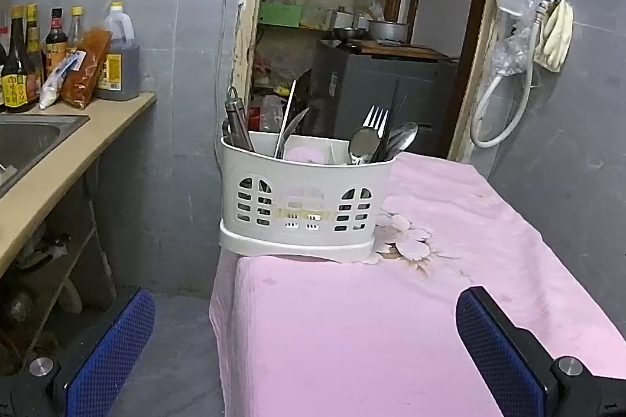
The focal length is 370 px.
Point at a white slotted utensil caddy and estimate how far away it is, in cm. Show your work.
Location: (280, 207)
Endpoints: (223, 191), (382, 202)
Apparent size = sqrt((382 - 223)^2 + (202 - 191)^2) = 159 px
Real size: about 17.4 cm
Distance from the camera = focal length * real size / apparent size = 370 * 17.4 / 159 = 40.5 cm
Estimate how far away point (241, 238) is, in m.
0.41
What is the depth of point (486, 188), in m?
0.68
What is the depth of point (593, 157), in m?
0.67
